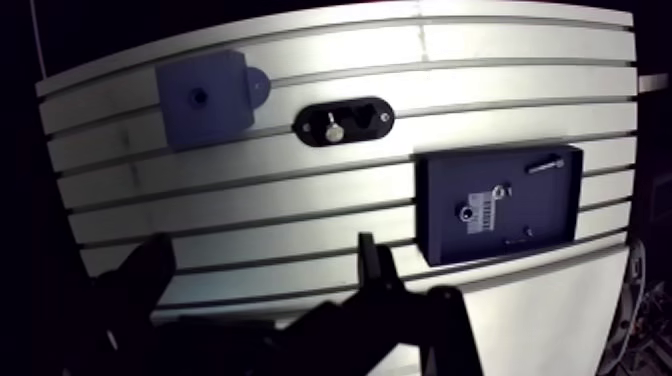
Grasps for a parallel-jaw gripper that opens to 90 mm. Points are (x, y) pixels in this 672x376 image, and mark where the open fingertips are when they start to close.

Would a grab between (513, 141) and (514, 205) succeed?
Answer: Yes

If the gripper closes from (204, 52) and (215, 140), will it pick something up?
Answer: Yes

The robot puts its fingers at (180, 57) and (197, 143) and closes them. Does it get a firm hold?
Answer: Yes

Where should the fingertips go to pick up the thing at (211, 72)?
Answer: [[210, 49], [224, 139]]

